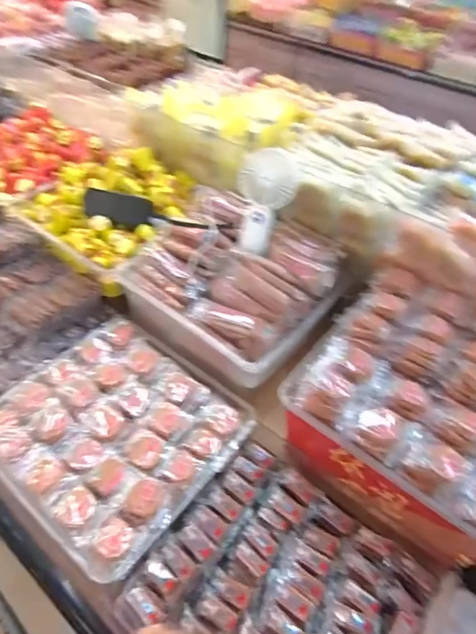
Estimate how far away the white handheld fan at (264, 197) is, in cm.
71.2
